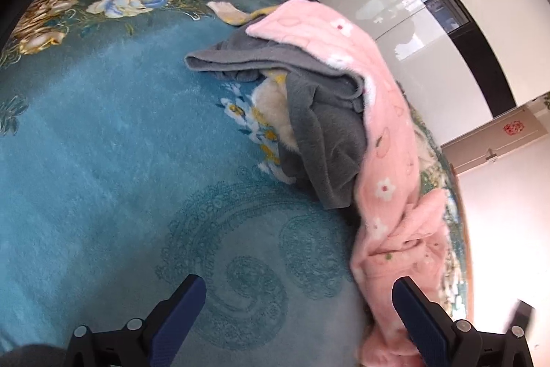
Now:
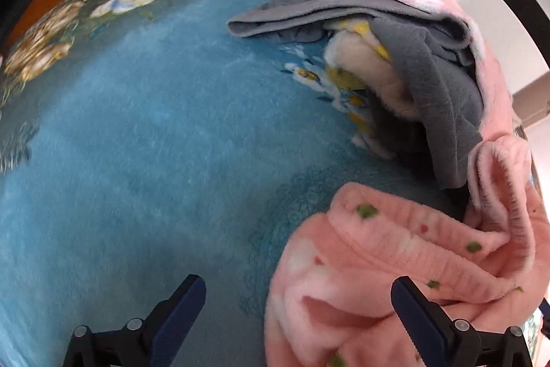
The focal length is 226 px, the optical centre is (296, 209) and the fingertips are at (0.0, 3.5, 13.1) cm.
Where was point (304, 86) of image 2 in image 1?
[231, 119]
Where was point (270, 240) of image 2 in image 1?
[182, 228]
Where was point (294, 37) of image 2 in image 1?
[234, 77]
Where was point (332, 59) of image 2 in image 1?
[255, 100]
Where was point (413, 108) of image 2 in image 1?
[296, 143]
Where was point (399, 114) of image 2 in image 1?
[289, 147]
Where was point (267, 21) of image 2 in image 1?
[214, 62]
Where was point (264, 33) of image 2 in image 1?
[211, 71]
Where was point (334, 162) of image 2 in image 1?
[240, 181]
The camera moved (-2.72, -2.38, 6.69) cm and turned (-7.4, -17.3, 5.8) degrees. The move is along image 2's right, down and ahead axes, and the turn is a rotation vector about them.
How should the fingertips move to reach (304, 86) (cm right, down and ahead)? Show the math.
Match in image 1: (231, 119)
Lens distortion: too large to triangulate
Estimated depth ≈ 21.8 cm
Right of the camera ≈ 0.9 cm
Down from the camera ≈ -13.3 cm
Offset = (right, down, depth) - fingertips = (0.9, -13.3, 21.8) - (0.0, 3.5, 13.1) = (0.9, -16.8, 8.7) cm
Would the fingertips close on that exact spot? no
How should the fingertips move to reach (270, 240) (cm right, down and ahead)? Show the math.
Match in image 1: (182, 228)
Lens distortion: too large to triangulate
Estimated depth ≈ 16.1 cm
Right of the camera = (x - centre x) × depth / focal length = (270 - 296) × 16.1 / 226 = -1.9 cm
Down from the camera = (y - centre y) × depth / focal length = (240 - 209) × 16.1 / 226 = 2.2 cm
Offset = (right, down, depth) - fingertips = (-1.9, 2.2, 16.1) - (0.0, 3.5, 13.1) = (-1.9, -1.3, 3.0) cm
Would the fingertips close on that exact spot? no
